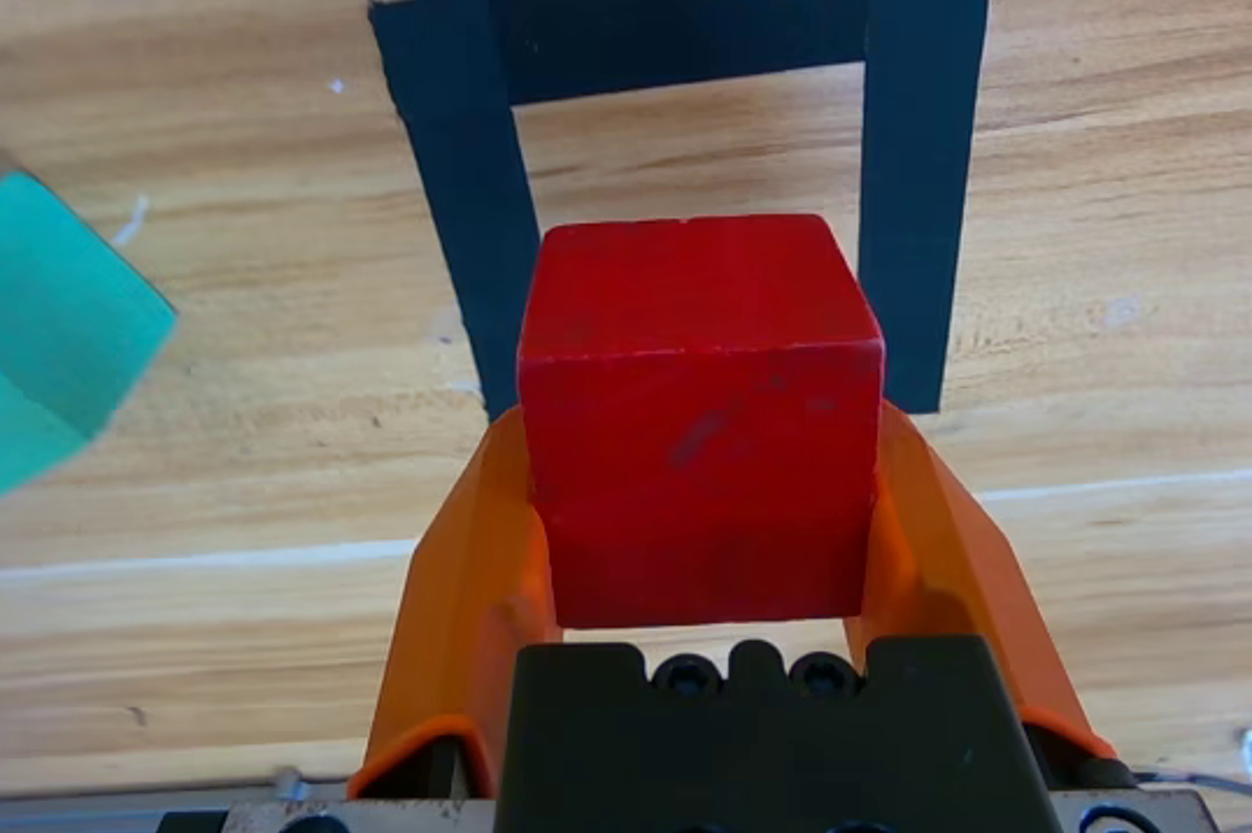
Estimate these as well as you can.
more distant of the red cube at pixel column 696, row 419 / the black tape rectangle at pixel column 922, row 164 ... black tape rectangle
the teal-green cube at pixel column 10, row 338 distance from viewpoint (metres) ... 0.153
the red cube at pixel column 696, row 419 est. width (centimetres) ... 4.0
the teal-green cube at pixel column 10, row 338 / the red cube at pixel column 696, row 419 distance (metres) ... 0.124
